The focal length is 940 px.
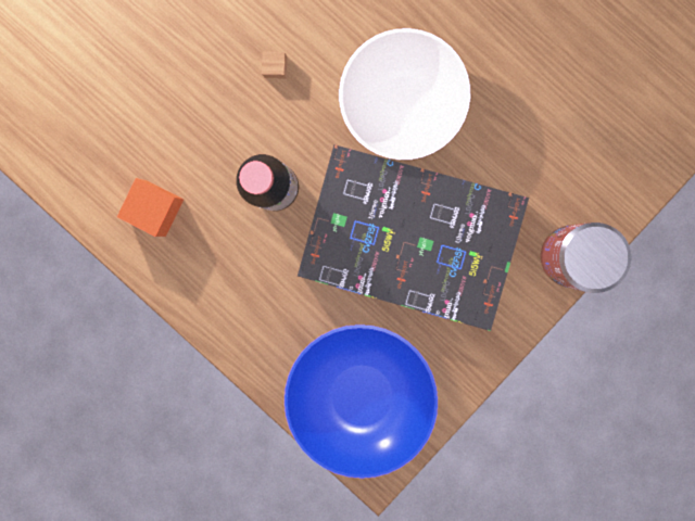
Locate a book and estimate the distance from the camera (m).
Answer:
(413, 237), 0.977 m

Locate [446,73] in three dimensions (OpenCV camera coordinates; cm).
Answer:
(10.4, -19.6, 98.7)

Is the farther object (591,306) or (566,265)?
(591,306)

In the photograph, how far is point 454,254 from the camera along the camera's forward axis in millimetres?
975

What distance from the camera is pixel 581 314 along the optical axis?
5.278 ft

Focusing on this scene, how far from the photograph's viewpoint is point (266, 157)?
2.973 ft

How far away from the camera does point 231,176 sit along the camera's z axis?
3.342 feet

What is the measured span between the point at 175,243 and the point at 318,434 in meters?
0.258

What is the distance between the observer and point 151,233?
3.207 ft

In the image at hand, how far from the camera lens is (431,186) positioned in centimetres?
97.5

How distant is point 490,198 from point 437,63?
0.153 meters

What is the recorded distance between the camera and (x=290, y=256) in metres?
1.017

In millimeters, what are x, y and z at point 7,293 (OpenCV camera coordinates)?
(-605, 59, 1657)

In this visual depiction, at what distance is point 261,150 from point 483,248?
0.854 feet

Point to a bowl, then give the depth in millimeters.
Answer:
(404, 93), 1004 millimeters

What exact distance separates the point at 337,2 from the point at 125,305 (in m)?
0.822

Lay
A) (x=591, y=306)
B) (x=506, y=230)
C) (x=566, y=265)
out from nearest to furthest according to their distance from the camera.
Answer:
(x=566, y=265) → (x=506, y=230) → (x=591, y=306)

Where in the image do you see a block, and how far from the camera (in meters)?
(274,64), 0.990 meters

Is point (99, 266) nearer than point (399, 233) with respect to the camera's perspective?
No

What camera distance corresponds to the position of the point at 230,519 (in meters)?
1.644
